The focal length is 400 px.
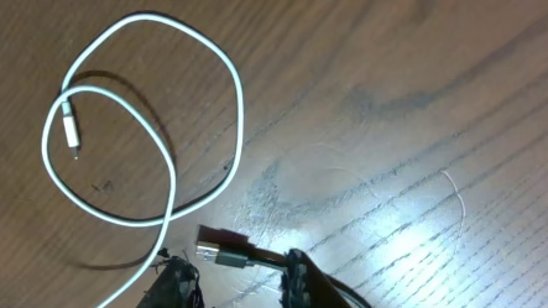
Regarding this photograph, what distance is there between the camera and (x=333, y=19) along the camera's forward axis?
201 millimetres

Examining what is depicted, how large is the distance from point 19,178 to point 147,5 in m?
0.13

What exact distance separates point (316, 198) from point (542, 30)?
0.14 metres

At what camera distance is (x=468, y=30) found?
0.20 meters

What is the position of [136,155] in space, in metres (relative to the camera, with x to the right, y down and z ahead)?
(-0.078, 0.001, 0.220)

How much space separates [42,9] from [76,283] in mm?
167

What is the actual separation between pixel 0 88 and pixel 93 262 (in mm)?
117

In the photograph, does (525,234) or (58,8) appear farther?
(525,234)

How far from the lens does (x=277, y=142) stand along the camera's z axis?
21.9cm

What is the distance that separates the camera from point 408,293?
0.24 m

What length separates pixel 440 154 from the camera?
22.1cm

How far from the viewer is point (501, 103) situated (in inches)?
8.43

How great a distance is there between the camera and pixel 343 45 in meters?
0.20

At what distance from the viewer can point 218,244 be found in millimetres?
235

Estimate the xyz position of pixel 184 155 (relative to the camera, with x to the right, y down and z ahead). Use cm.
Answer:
(-5.0, 0.1, 22.0)

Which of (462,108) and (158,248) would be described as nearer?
(462,108)

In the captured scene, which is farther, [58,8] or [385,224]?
[385,224]

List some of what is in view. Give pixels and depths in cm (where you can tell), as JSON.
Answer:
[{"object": "metal-tipped plug", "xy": [222, 249], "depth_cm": 23.4}, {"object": "white cable", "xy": [145, 16]}]
